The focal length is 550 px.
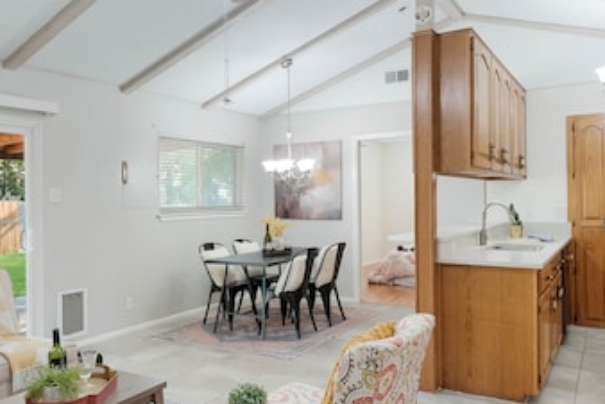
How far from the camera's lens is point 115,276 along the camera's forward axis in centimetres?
548

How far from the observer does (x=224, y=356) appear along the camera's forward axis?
469 cm

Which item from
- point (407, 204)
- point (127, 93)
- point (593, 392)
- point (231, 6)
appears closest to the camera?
point (593, 392)

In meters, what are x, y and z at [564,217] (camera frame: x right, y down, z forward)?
(2.69, 0.16, 5.79)

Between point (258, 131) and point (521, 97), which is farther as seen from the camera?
point (258, 131)

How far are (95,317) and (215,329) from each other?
118 cm

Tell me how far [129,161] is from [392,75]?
10.6ft

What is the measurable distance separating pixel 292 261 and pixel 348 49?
2.52 meters

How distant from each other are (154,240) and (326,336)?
2157mm

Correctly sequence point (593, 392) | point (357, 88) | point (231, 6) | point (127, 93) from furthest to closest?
1. point (357, 88)
2. point (127, 93)
3. point (231, 6)
4. point (593, 392)

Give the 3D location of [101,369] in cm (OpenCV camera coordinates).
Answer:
(-102, 84, 273)

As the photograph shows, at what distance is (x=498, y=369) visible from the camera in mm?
3662

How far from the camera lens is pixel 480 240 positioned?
5.08 m

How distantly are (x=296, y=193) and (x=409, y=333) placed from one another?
547 centimetres

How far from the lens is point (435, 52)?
12.4 ft

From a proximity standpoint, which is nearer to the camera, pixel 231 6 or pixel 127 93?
pixel 231 6

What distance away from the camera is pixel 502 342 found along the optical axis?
12.0 feet

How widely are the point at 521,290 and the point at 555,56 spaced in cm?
313

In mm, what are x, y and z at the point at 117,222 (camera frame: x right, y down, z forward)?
(-1893, 209, 5518)

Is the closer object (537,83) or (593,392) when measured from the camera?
(593,392)

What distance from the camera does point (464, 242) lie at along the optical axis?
14.9 feet

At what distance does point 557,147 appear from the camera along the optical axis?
5.88m

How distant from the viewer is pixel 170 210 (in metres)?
6.35
